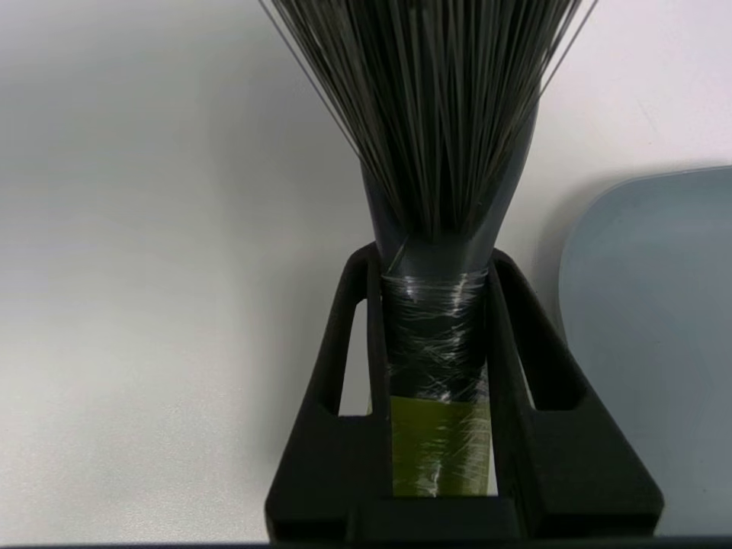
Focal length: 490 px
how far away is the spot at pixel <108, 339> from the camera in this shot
Maybe 5.9 in.
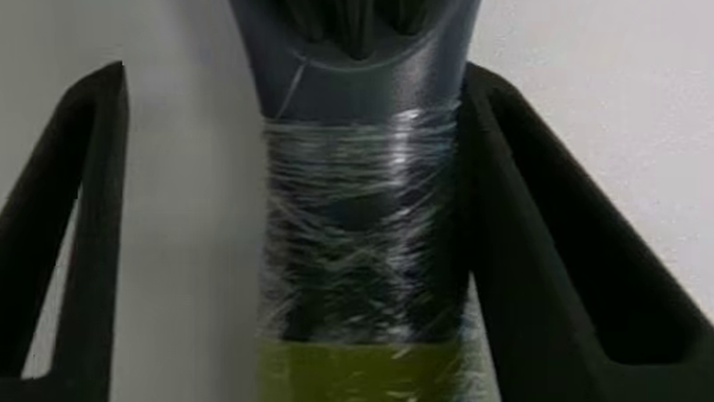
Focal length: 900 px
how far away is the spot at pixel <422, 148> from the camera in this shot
Maybe 4.5 in.
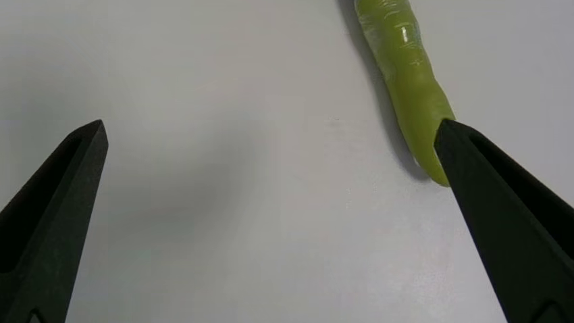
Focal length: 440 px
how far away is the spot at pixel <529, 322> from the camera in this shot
Maybe 3.5 in.
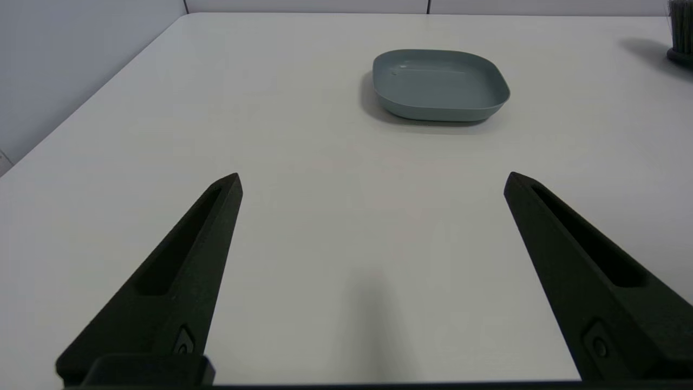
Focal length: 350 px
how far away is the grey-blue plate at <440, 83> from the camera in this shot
Maybe 15.3 in.
